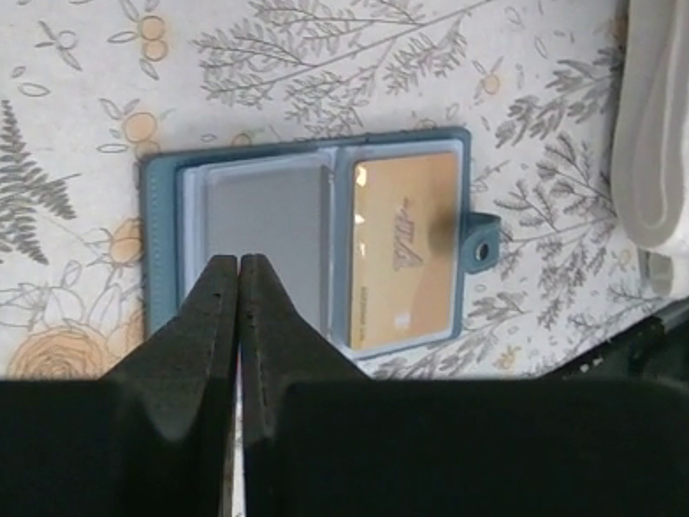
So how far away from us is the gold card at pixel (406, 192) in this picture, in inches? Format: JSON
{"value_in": 13.0}
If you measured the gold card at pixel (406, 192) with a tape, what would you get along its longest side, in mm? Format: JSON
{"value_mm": 86}
